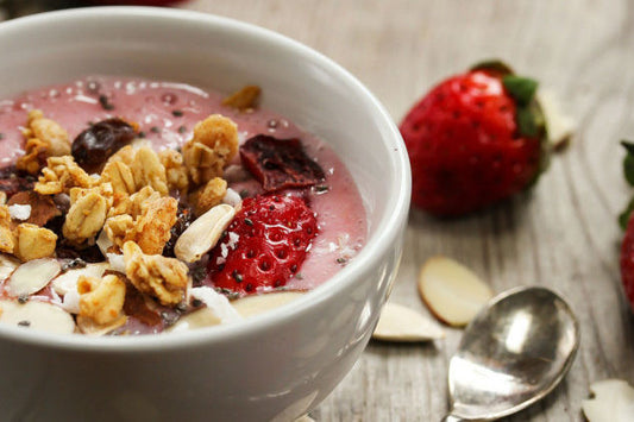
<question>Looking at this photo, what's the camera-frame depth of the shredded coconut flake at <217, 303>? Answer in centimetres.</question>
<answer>25.6 cm</answer>
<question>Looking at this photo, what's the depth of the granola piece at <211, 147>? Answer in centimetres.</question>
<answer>29.3 cm</answer>
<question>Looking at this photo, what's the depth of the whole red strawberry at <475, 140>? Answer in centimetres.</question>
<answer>35.6 cm</answer>
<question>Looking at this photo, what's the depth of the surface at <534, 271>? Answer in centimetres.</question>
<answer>35.1 cm</answer>
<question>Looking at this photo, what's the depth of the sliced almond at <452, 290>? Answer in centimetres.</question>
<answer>34.1 cm</answer>
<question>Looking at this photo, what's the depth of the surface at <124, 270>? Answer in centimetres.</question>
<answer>26.2 cm</answer>
